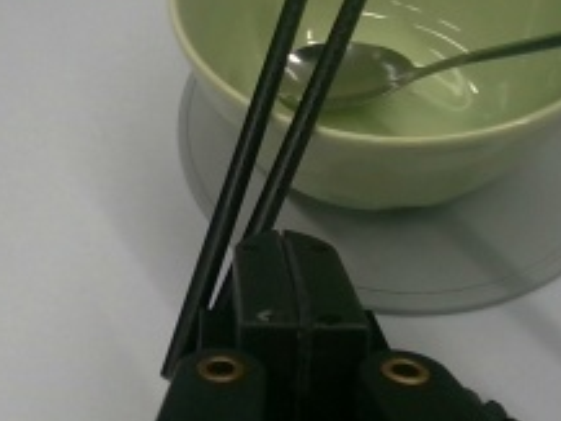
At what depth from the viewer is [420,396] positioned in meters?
0.07

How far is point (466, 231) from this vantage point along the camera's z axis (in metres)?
0.19

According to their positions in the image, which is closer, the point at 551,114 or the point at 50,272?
the point at 551,114

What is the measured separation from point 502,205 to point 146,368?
126 mm

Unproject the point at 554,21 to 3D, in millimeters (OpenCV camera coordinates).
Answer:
(80, -55, 176)

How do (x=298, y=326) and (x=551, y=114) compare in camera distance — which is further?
(x=551, y=114)

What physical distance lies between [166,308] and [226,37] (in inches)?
3.59

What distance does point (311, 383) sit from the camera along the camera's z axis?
0.07 metres

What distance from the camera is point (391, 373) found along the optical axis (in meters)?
0.07

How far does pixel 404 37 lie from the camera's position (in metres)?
0.21

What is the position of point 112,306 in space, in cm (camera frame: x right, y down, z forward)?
(-5.6, 3.2, 18.0)

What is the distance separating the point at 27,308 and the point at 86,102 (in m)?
0.09

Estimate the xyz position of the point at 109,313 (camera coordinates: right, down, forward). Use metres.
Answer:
(-0.056, 0.034, 0.179)

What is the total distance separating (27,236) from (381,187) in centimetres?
12.7

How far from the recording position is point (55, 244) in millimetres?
193

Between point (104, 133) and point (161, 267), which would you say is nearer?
point (161, 267)

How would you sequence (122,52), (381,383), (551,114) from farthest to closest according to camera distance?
(122,52) > (551,114) > (381,383)

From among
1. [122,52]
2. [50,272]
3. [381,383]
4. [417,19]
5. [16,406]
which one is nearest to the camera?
[381,383]

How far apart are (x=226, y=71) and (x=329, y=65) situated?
0.08 metres

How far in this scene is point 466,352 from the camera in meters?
0.17

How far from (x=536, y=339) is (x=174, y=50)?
0.17m

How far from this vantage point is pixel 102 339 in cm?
17.4

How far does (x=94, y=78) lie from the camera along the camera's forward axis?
0.23 meters
